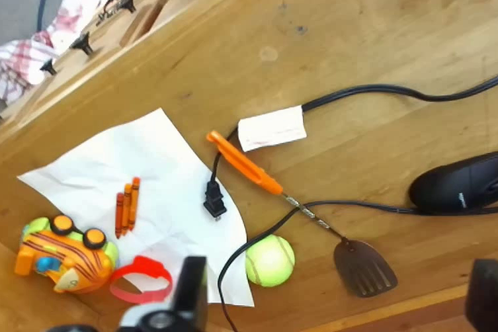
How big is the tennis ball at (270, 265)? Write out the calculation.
Actual size: about 6.2 cm
Edge pixels: (270, 235), (270, 287)
Size in pixels = 287 - 235 = 52 px
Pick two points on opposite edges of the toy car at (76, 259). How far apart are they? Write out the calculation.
Actual size: about 11.8 cm
Edge pixels: (21, 237), (111, 274)
Size in pixels = sqrt((111 - 21)^2 + (274 - 237)^2) = 97 px
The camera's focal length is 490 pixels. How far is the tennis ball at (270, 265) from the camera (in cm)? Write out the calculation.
Distance from the camera = focal length * actual size / size in pixels = 490 * 6.2 / 52 = 58.4 cm
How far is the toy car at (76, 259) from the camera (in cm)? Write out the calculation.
Distance from the camera = focal length * actual size / size in pixels = 490 * 11.8 / 97 = 59.6 cm
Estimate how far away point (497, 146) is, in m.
0.480
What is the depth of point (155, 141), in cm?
51.7
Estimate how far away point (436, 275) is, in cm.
62.0
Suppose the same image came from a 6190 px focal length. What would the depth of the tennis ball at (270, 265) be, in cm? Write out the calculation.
Distance from the camera = focal length * actual size / size in pixels = 6190 * 6.2 / 52 = 738.0 cm
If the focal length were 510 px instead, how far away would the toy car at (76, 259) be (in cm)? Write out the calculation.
Distance from the camera = focal length * actual size / size in pixels = 510 * 11.8 / 97 = 62.0 cm
